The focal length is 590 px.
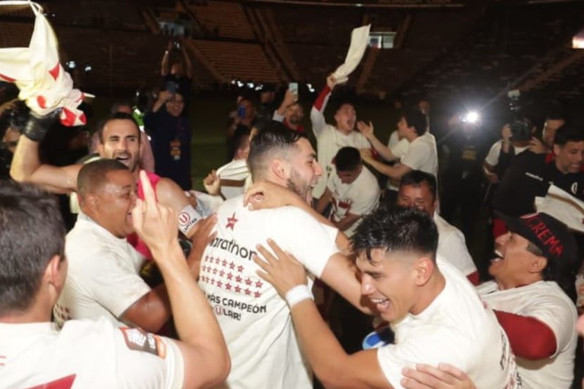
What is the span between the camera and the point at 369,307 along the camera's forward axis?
282 cm

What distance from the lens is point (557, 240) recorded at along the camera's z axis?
3241 millimetres

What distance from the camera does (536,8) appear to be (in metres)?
39.5

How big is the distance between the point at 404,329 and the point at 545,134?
248 inches

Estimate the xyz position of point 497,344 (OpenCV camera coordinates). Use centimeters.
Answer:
(86, 63, 255)

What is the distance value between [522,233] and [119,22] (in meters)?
43.1

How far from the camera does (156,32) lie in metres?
42.5

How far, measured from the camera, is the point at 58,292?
1.82 m

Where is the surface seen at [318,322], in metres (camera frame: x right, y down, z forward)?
(0.12, 0.57, 2.67)

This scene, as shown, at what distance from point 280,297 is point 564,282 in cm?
169

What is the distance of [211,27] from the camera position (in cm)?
4611

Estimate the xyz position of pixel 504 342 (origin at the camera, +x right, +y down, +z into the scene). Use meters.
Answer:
(0.93, 0.65, 2.67)

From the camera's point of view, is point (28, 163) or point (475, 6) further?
point (475, 6)

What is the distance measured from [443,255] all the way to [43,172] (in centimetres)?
295

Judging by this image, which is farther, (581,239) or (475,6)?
(475,6)

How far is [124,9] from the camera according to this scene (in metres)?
43.2

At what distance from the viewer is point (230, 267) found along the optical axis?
10.1 feet

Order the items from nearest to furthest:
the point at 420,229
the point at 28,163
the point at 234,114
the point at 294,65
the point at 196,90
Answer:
1. the point at 420,229
2. the point at 28,163
3. the point at 234,114
4. the point at 196,90
5. the point at 294,65

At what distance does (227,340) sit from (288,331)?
1.07ft

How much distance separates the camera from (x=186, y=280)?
2.07 m

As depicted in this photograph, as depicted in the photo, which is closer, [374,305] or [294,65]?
[374,305]

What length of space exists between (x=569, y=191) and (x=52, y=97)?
5.11 metres

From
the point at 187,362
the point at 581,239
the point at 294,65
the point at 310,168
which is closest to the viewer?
the point at 187,362
